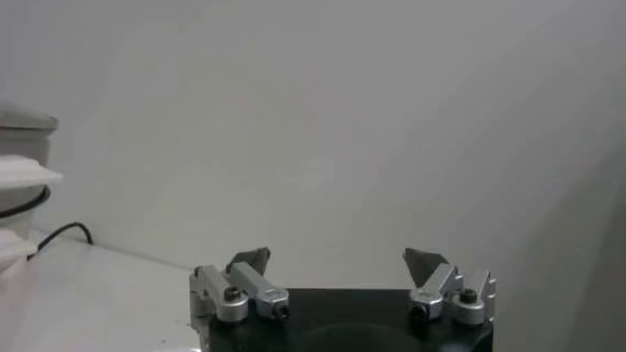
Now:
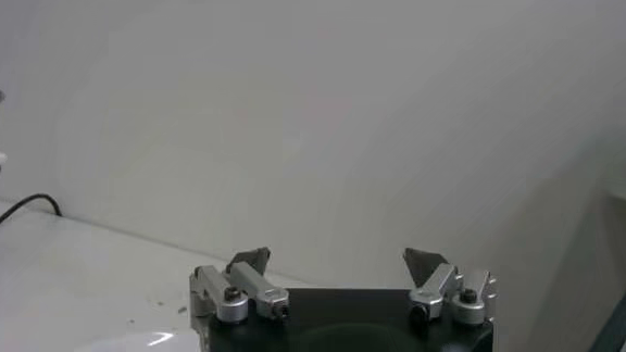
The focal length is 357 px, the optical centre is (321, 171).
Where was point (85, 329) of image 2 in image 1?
[119, 347]
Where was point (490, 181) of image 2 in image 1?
[508, 198]
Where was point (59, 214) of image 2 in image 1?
[91, 242]
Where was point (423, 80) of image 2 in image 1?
[435, 103]
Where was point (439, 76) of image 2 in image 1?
[450, 98]
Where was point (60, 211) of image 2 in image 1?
[92, 239]
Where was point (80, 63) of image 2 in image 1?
[115, 100]
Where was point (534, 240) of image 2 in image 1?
[557, 256]
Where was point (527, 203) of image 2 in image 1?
[547, 219]
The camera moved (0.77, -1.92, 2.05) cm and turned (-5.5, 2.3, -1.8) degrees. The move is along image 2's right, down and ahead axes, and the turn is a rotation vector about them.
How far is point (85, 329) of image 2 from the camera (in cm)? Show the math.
Same point in image 1: (119, 347)
Lens distortion: small
Without the rotation = (119, 347) rotated by (5.5, -2.3, 1.8) degrees = (104, 303)
Disparity in y = 303 - 329 = -26 px
Pixels from centre = 303 - 171 = 132 px
Depth = (focal length × move down - pixels from centre × move ahead) / disparity = (357 × (-1.92) - 132 × 2.05) / (-26) = (-685.44 - 270.6) / (-26) = -956.04 / (-26) = 36.8 cm
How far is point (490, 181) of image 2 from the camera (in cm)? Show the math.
Same point in image 1: (508, 198)
Lens distortion: small
Without the rotation = (508, 198) rotated by (5.5, -2.3, 1.8) degrees = (489, 169)
Disparity in y = 169 - 181 = -12 px
Pixels from centre = 169 - 171 = -2 px
Depth = (focal length × move down - pixels from centre × move ahead) / disparity = (357 × (-1.92) - (-2) × 2.05) / (-12) = (-685.44 - (-4.1)) / (-12) = -681.34 / (-12) = 56.8 cm
